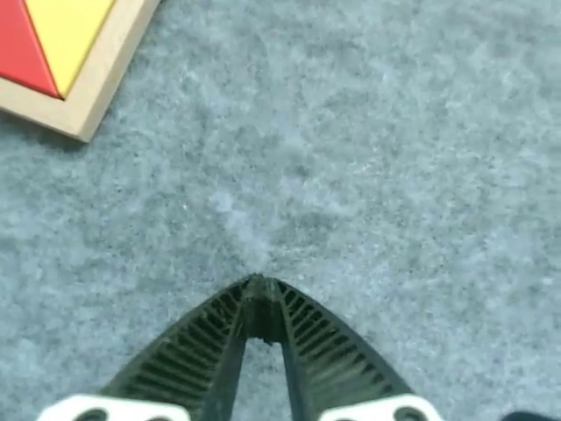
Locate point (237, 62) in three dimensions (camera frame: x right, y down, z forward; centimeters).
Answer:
(-2.0, -5.5, 14.7)

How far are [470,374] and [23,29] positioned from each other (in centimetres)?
19.3

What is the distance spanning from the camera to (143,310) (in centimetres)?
13.3

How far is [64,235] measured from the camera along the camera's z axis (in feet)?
0.45

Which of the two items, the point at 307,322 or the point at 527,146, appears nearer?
the point at 307,322

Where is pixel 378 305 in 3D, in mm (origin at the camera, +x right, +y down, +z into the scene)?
(30, 32, 135)

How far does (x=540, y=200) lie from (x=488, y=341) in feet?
0.18

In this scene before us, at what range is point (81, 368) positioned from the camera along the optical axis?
12.9 cm

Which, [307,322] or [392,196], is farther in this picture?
[392,196]

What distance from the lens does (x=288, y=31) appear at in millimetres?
149

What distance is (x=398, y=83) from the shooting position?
147mm

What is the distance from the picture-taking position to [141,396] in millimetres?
78

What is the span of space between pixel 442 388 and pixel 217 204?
9.8cm

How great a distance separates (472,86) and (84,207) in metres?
0.15

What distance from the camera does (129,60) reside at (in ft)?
0.47

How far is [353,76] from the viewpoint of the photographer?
14.7 centimetres

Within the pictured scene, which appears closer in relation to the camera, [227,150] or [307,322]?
[307,322]

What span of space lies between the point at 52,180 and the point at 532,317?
0.17 meters

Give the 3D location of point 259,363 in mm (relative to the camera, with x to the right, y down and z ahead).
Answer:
(-10, 50, 130)

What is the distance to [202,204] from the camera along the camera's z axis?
0.14 m

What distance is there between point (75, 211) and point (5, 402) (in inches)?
2.58
